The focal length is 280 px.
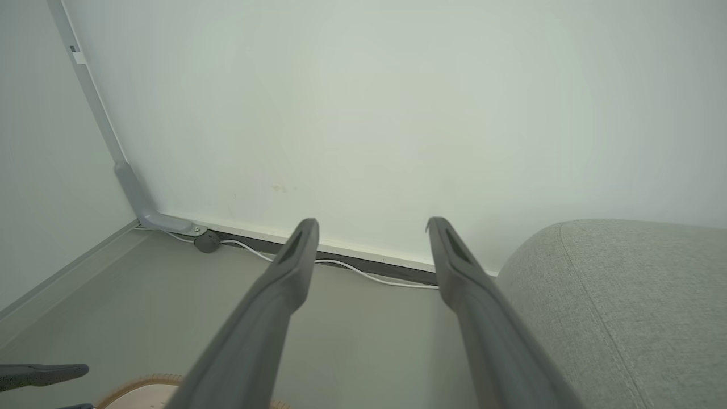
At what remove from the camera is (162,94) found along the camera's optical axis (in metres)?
0.527

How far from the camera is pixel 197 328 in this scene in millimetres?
507

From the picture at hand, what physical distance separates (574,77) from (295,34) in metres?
0.390

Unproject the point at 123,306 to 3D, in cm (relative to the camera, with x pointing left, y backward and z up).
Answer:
(47.1, -54.3, -20.5)

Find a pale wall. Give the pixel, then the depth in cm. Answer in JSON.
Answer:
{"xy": [363, 113], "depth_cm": 45.6}

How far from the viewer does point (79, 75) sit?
51.9 cm

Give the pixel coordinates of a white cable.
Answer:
[365, 274]

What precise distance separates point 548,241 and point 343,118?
0.338 m

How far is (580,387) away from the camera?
187 millimetres

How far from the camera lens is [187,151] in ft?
1.919

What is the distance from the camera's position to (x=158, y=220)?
668 mm

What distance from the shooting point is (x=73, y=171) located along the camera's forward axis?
20.94 inches

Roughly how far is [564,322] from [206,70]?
600 mm

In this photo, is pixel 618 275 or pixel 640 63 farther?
pixel 640 63

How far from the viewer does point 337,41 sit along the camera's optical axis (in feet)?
1.341

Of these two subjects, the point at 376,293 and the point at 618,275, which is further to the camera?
the point at 376,293

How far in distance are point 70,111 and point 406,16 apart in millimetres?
637

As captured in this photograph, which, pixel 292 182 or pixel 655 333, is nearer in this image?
pixel 655 333

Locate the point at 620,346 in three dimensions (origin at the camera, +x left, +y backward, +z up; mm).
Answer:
(-176, -184, -98)
